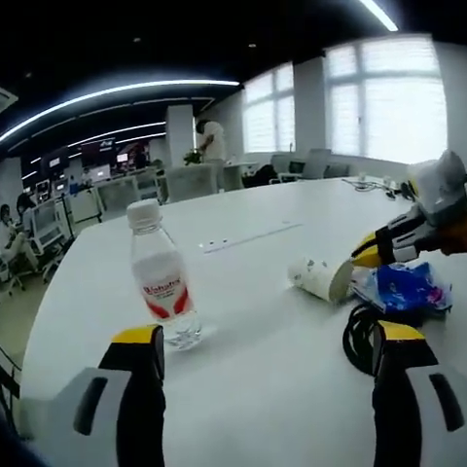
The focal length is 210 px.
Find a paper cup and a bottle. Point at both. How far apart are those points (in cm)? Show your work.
Paper cup: at (324, 279), depth ≈ 26.7 cm
Bottle: at (158, 268), depth ≈ 16.8 cm
Gap across the image ≈ 18.0 cm
Depth gap = 26.7 - 16.8 = 9.9 cm
Distance = √(gap across the image² + depth gap²) = √(18.0² + 9.9²) = 20.5 cm
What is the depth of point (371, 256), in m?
0.248
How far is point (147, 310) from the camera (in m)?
0.278
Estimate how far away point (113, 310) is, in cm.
26.7
